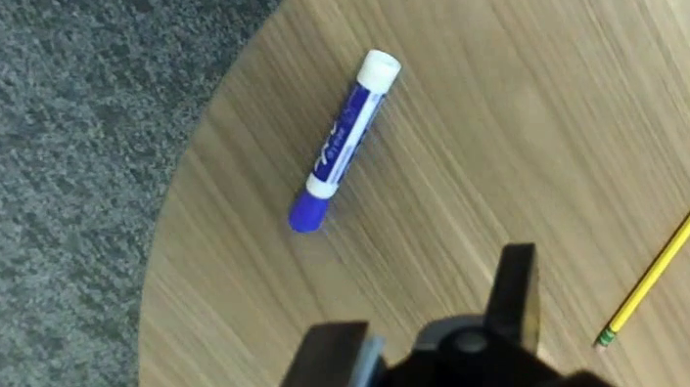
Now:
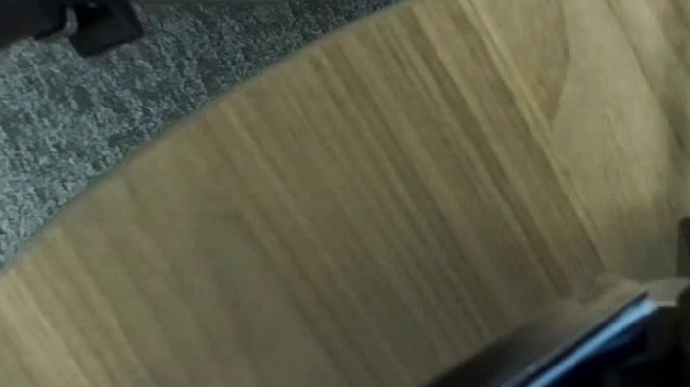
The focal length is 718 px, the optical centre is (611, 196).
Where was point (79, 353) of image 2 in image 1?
[354, 23]
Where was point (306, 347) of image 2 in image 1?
[487, 15]
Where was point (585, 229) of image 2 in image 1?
out of view
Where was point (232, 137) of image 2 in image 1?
out of view
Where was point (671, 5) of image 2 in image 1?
out of view
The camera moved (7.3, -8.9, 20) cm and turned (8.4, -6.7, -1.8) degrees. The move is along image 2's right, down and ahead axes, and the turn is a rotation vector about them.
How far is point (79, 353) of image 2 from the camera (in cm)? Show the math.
Match in image 1: (354, 23)
Lens distortion: small
With the camera's turn undone = (354, 23) rotated by (-8.4, 6.7, 1.8) degrees = (454, 129)
Shift in x = 454 − 79 = 375 px
Pixels from centre = 454 − 611 = -157 px
Depth = (focal length × move right − pixels from centre × move ahead) / shift = (718 × 7.3 − (-157) × 20) / 375 = (5241.4 − (-3140)) / 375 = 8381.4 / 375 = 22.4 cm
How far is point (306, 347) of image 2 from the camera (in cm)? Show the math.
Match in image 1: (487, 15)
Lens distortion: small
With the camera's turn undone = (487, 15) rotated by (-8.4, 6.7, 1.8) degrees = (578, 123)
Shift in x = 578 − 306 = 272 px
Pixels from centre = 578 − 611 = -33 px
Depth = (focal length × move right − pixels from centre × move ahead) / shift = (718 × 7.3 − (-33) × 20) / 272 = (5241.4 − (-660)) / 272 = 5901.4 / 272 = 21.7 cm
